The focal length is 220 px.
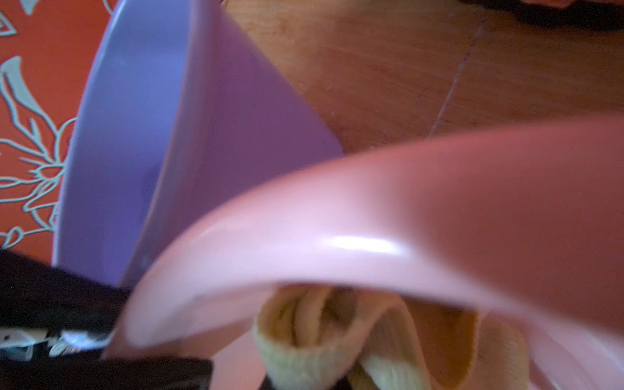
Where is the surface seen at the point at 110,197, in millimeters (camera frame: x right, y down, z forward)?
(-185, 6, 206)

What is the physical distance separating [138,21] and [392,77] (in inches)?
8.96

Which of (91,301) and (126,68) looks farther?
(126,68)

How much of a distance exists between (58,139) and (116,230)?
388 millimetres

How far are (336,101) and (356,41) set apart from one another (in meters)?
0.069

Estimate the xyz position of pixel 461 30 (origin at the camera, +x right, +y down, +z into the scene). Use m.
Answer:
(0.138, -0.133, 0.193)

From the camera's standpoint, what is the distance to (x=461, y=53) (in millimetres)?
190

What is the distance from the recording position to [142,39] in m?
0.182

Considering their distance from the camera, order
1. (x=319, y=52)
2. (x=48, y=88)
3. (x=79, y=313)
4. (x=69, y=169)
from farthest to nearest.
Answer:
(x=48, y=88), (x=319, y=52), (x=69, y=169), (x=79, y=313)

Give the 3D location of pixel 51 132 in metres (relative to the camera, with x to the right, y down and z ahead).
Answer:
(-0.484, -0.103, 0.414)

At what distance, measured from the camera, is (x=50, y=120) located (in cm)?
41.3

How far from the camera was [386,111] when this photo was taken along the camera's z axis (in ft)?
0.727

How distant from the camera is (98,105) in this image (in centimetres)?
19.3

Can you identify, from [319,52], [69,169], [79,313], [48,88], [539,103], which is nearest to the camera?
[79,313]

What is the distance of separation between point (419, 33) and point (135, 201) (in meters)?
0.325

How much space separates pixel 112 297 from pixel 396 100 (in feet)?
0.793

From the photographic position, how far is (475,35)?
0.186 m

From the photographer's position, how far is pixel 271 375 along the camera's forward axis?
0.198 feet

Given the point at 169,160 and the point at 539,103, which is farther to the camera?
the point at 539,103

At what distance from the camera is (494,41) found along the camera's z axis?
17.7 centimetres

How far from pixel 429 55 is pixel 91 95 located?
0.306 metres

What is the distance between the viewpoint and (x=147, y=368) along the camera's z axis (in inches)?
2.37

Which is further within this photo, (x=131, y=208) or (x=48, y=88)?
(x=48, y=88)
